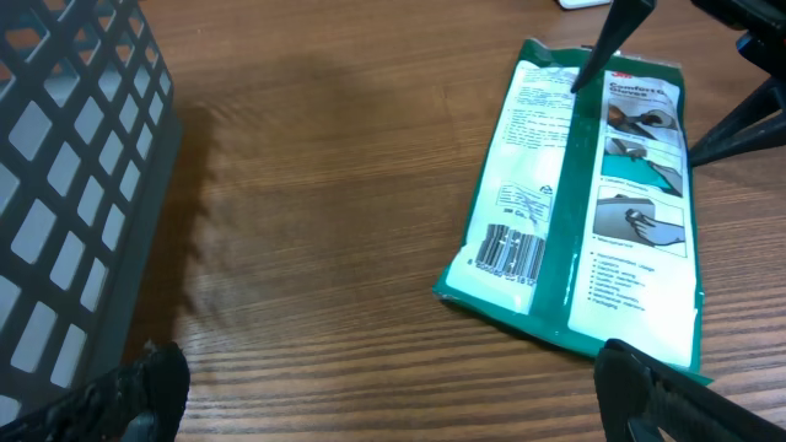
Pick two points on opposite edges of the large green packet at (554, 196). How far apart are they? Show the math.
Physical size ≈ 13.2 cm
Edge pixels: (478, 183), (694, 222)
Size in the image = sqrt((694 - 478)^2 + (222 - 183)^2) = 219 px
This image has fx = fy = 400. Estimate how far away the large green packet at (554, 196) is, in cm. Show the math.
Depth = focal length * physical size / size in the image = 400 * 13.2 / 219 = 24.1 cm
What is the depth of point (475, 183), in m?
0.29
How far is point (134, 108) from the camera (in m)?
0.26
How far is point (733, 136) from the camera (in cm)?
24.9
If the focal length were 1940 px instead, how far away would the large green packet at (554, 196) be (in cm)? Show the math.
Depth = focal length * physical size / size in the image = 1940 * 13.2 / 219 = 116.9 cm
